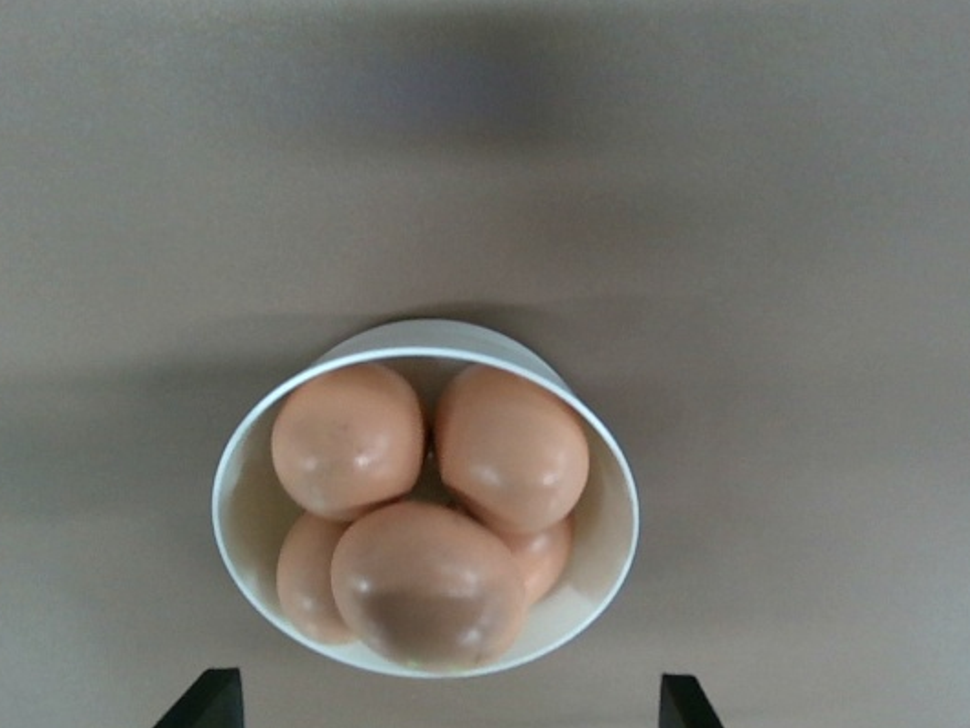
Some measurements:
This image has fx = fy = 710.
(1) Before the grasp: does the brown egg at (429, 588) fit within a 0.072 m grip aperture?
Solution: yes
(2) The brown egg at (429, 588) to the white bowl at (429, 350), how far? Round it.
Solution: Somewhere around 0.06 m.
